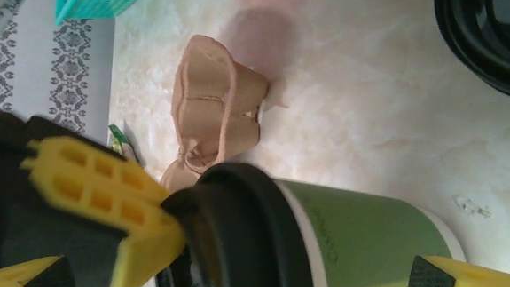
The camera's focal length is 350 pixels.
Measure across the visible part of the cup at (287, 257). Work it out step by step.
Real span ≈ 12.5 cm
Endpoints: (179, 257), (463, 257)
Span in pixels = 463 - 179 = 284 px
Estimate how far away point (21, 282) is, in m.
0.07
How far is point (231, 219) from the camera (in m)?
0.10
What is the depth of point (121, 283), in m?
0.12
